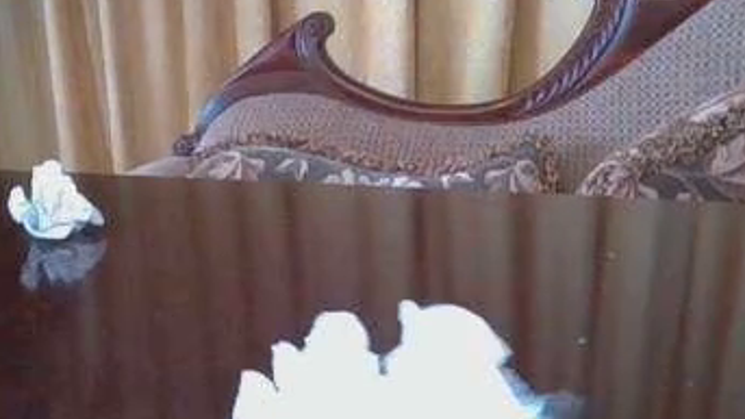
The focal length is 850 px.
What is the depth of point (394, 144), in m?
1.630
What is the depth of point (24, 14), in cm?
249.9
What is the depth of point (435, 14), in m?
2.159
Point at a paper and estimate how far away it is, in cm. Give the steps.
Position in the image: (55, 207)
Edges: (26, 230), (74, 190)
Apparent span = √((74 − 26)² + (230 − 190)²) = 62 px
Physical span ≈ 3.5 cm
Distance = focal length × physical span ÷ apparent span = 850 × 3.5 ÷ 62 = 48.0 cm
